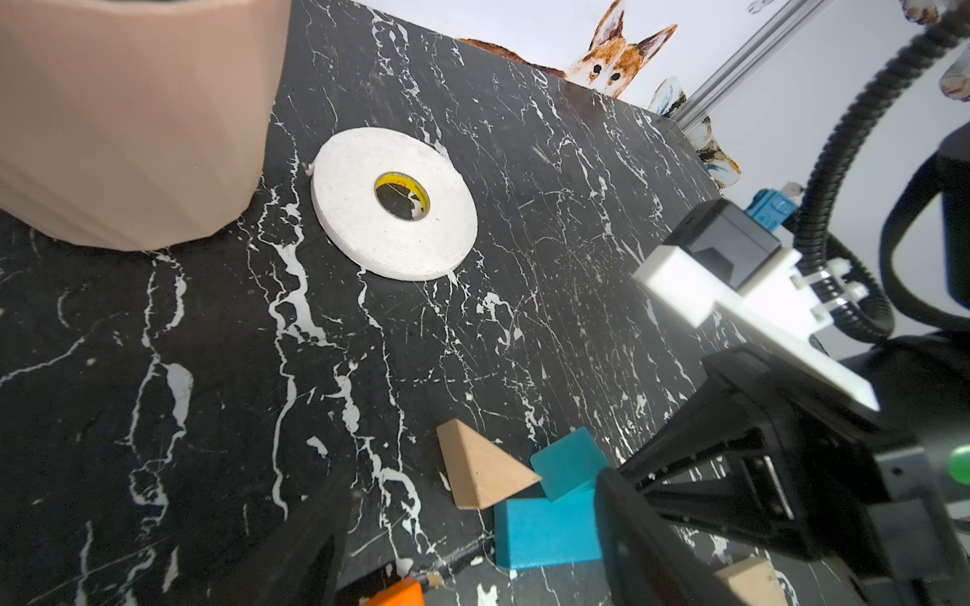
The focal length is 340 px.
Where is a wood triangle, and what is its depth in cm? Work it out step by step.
Location: (480, 470)
Endpoints: (454, 502), (494, 445)
Apparent size = √((494 − 454)² + (502 − 445)²) = 70 px
Real size ≈ 3.7 cm
Distance from the camera = focal length × real size / apparent size = 340 × 3.7 / 70 = 18.0 cm
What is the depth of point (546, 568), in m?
0.19
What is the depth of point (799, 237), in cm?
13.7
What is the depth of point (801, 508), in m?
0.14
